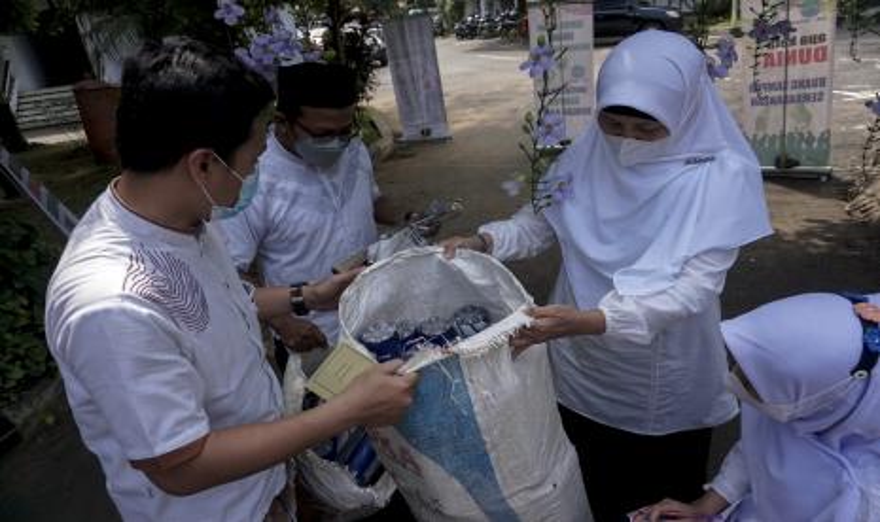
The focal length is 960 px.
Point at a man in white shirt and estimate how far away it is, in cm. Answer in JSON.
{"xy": [311, 199], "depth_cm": 212.6}
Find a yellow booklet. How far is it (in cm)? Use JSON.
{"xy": [339, 369], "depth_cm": 155.9}
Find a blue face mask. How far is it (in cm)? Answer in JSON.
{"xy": [243, 193], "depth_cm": 151.5}
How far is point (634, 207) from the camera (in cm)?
188.8
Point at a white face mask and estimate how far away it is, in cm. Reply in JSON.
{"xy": [636, 150], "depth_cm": 187.1}
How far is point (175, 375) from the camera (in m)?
1.342
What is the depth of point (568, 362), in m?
2.102
